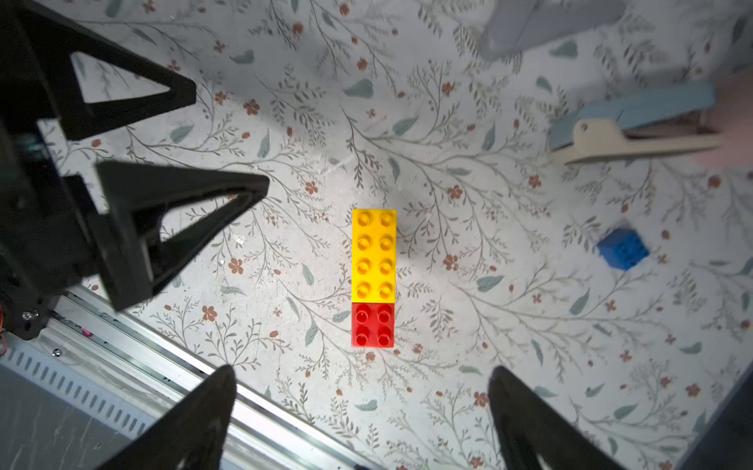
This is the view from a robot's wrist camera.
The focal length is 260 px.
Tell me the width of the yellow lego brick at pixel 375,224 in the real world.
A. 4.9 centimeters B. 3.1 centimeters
B.
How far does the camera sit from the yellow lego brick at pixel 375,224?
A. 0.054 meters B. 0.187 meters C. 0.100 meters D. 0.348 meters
B.
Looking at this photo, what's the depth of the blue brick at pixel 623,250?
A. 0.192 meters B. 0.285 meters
B.
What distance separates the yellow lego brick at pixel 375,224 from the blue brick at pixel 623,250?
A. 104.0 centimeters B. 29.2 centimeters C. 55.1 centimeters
B.
